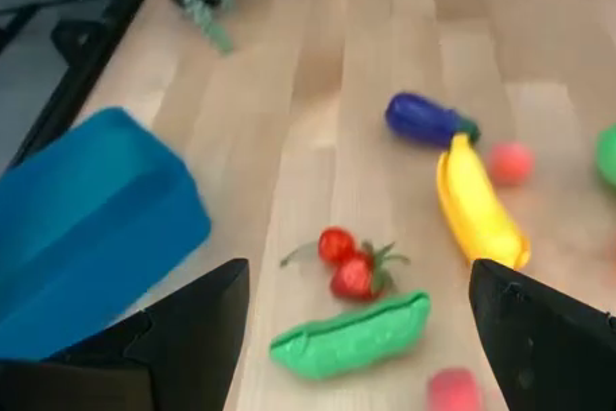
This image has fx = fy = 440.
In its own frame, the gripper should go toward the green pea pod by zero inches left and four inches down.
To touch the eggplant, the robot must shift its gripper three inches right, zero inches up and nine inches forward.
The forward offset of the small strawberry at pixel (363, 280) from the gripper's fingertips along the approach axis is five inches.
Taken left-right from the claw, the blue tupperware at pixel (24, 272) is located ten inches left.
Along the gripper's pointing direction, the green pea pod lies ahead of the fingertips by four inches.
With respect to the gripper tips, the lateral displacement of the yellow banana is three inches right.
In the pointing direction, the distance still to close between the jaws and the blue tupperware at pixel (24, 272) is eight inches.
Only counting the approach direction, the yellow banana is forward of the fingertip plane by five inches.
